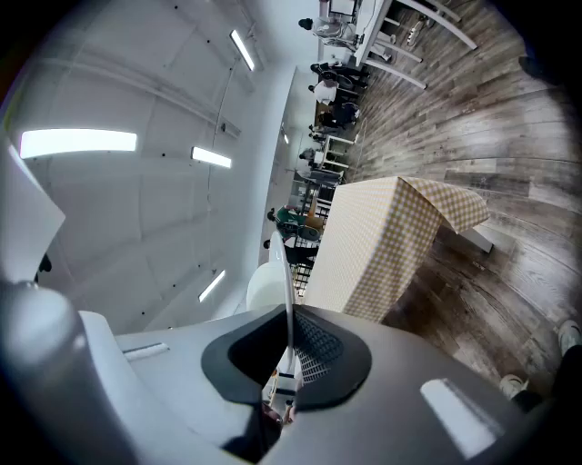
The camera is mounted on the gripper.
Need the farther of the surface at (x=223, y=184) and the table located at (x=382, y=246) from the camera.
the surface at (x=223, y=184)
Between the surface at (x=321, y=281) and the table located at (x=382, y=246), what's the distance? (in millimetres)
about 565 millimetres
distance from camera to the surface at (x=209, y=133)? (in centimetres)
about 251.6 centimetres
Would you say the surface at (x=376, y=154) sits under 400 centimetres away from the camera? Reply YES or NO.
YES
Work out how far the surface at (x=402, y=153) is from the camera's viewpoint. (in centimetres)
about 116.2 centimetres
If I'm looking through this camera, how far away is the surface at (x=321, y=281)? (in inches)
about 33.0 inches
